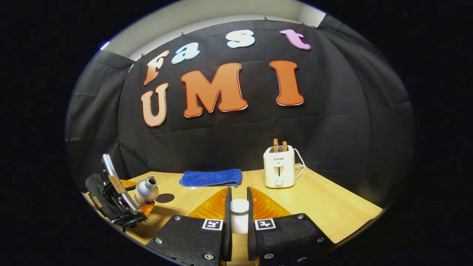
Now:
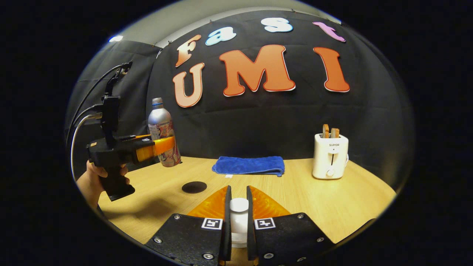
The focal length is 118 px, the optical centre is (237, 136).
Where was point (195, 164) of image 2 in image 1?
[165, 179]
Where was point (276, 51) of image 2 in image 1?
[232, 70]
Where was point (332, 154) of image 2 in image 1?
[278, 167]
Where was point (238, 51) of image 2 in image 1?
[198, 71]
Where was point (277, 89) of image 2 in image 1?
[231, 109]
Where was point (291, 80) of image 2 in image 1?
[243, 99]
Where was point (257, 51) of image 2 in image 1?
[214, 70]
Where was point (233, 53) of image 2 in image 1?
[193, 74]
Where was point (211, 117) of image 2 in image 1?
[175, 136]
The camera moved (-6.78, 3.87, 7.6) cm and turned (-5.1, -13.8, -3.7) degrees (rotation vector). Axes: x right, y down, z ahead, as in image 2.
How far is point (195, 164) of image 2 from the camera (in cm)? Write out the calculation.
Match in image 1: (165, 179)
Lens distortion: too large to triangulate
Depth by eye ≈ 62.7 cm
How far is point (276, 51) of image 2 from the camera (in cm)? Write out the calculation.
Match in image 1: (232, 70)
Lens distortion: too large to triangulate
Depth by eye ≈ 43.8 cm
